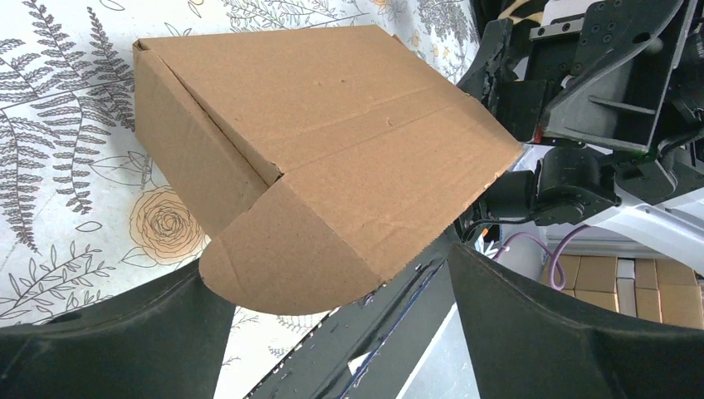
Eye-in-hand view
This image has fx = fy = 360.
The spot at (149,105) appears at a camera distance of 0.15 m.
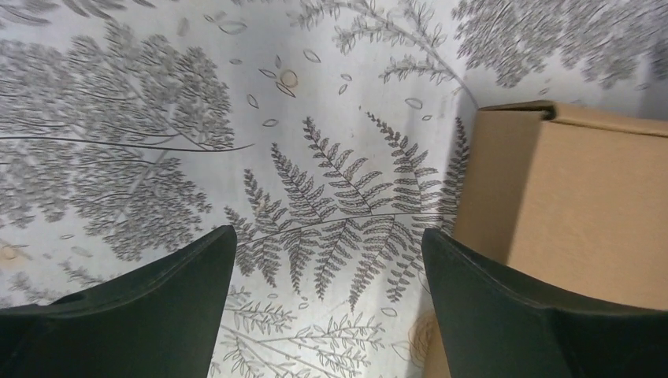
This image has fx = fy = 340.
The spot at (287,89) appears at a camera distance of 0.15 m.
